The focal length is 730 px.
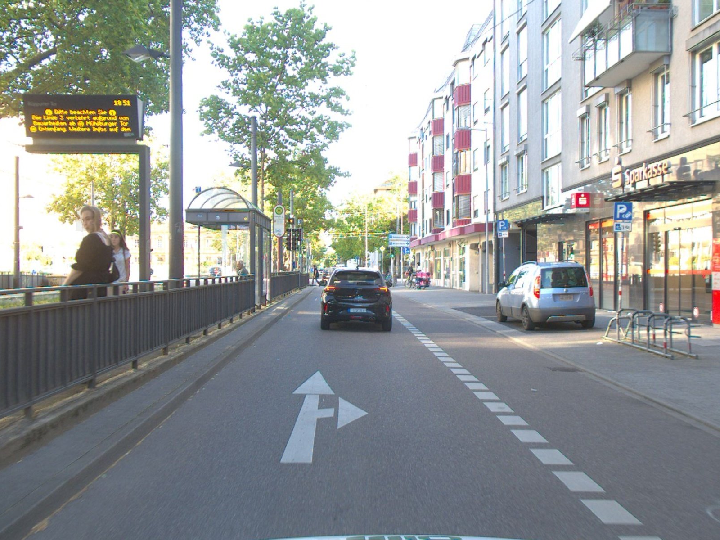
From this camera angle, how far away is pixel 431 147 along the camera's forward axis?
211 ft

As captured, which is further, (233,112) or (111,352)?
(233,112)

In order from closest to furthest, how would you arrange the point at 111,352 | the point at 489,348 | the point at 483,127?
1. the point at 111,352
2. the point at 489,348
3. the point at 483,127

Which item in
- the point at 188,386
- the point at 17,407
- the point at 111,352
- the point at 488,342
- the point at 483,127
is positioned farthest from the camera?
the point at 483,127

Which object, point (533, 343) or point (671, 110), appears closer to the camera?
point (533, 343)

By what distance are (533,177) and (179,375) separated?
26.2 metres

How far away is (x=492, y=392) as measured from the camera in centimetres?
893

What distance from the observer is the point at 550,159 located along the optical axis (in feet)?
98.5

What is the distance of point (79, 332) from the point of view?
658 centimetres

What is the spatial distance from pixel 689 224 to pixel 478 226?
71.7 ft

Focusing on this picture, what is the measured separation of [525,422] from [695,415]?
1.96 m

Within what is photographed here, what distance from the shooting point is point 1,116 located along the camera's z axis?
29679 millimetres

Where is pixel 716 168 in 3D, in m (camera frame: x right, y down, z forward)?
(8.51, -2.31, 17.26)

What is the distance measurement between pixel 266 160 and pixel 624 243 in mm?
13251

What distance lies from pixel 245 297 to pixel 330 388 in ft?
28.5

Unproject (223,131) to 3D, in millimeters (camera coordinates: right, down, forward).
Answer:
(-4882, -4736, 26041)

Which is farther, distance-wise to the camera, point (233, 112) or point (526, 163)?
point (526, 163)

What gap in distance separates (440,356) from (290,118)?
16.8 meters

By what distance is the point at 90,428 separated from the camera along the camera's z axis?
602 centimetres

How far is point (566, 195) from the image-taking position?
28163 mm

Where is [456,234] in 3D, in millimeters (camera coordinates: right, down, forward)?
(6346, -2223, 47799)

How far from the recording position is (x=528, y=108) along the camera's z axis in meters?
33.2

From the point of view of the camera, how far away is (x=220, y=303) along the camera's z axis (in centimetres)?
1398
